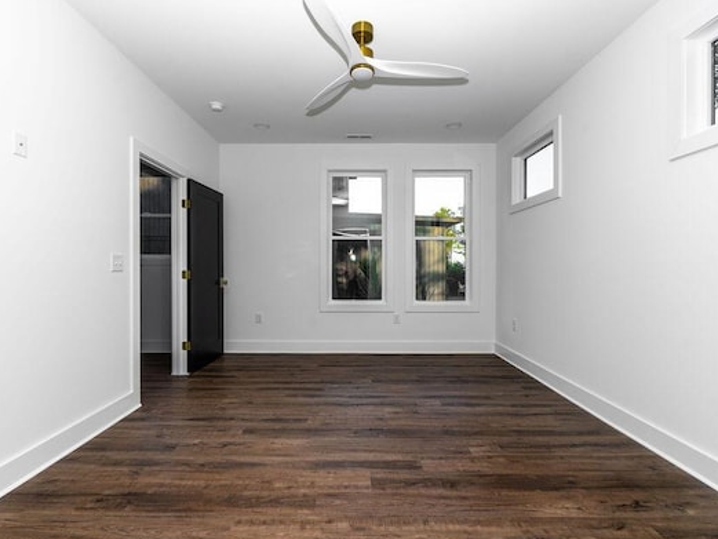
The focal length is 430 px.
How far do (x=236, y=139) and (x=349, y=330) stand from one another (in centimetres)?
268

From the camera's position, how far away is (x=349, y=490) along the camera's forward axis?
2049mm

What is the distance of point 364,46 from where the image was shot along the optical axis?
2646 mm

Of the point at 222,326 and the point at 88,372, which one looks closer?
the point at 88,372

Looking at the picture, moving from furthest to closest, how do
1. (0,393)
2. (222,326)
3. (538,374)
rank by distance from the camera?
(222,326) → (538,374) → (0,393)

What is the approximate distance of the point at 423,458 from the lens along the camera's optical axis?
94.2 inches

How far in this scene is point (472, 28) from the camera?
2.74 metres

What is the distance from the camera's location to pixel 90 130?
8.71 ft

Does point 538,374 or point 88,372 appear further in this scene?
point 538,374

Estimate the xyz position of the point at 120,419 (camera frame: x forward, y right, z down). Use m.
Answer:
(2.94, -1.65, 1.04)

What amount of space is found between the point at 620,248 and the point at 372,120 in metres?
2.61

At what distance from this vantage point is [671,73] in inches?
94.8

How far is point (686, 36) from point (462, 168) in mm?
3070

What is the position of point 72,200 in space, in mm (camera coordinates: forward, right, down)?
(2479, -1683, -405)

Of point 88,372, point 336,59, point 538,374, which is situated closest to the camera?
point 88,372

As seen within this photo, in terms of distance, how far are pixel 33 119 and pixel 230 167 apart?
3150 mm

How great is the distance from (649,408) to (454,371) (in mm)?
1967

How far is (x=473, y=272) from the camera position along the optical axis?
17.6 ft

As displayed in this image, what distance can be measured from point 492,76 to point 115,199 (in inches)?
117

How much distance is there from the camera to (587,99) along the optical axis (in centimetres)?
324

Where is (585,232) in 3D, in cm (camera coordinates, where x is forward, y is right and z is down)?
(329, 170, -28)

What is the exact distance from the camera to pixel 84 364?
8.52 feet

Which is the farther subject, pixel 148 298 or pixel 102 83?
pixel 148 298
